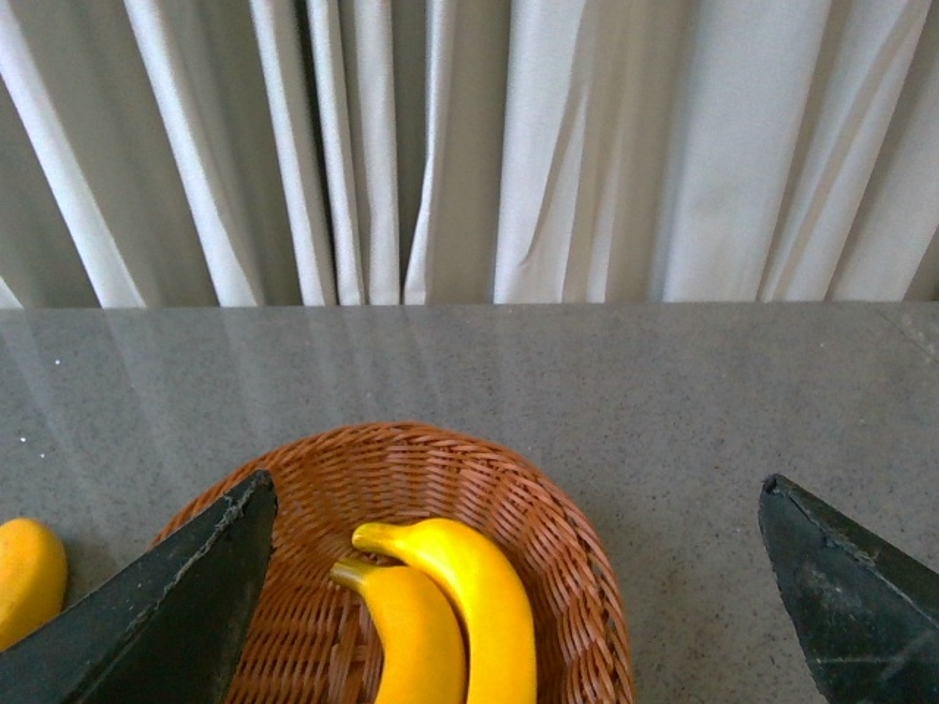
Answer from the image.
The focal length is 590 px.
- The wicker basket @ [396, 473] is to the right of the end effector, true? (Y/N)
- N.
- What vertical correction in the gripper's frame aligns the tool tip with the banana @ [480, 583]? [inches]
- Shift 7 inches down.
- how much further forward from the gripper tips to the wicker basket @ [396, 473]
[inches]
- About 8 inches along the axis.
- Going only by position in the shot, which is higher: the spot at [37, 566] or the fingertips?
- The fingertips are higher in the shot.
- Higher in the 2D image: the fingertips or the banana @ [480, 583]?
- In the 2D image, the fingertips appear higher than the banana @ [480, 583].
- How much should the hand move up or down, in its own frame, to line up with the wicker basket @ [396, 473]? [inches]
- Go 7 inches down.
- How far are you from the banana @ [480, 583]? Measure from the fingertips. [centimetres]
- About 21 centimetres from the banana @ [480, 583].
